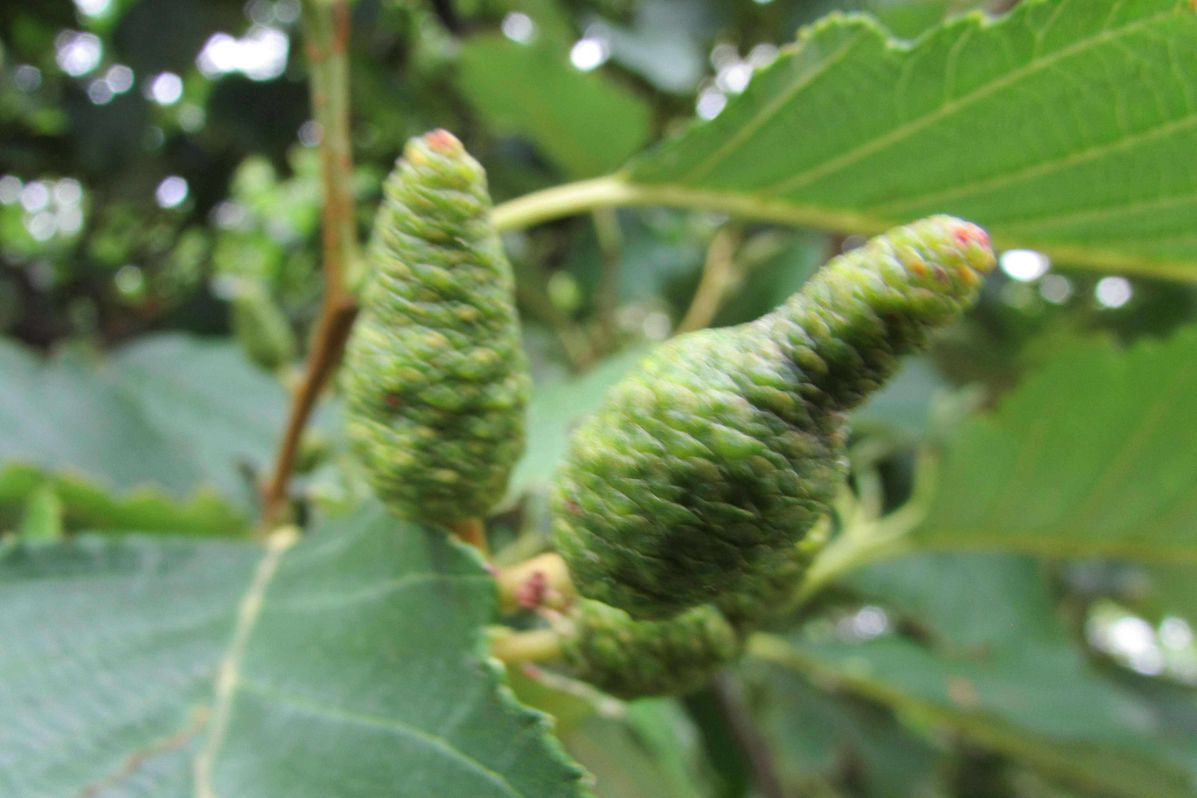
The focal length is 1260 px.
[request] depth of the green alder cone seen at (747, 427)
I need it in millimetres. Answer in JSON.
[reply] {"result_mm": 54}
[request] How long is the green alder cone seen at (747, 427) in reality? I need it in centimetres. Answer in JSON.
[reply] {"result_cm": 2.3}
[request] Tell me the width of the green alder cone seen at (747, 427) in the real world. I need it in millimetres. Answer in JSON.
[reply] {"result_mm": 10}
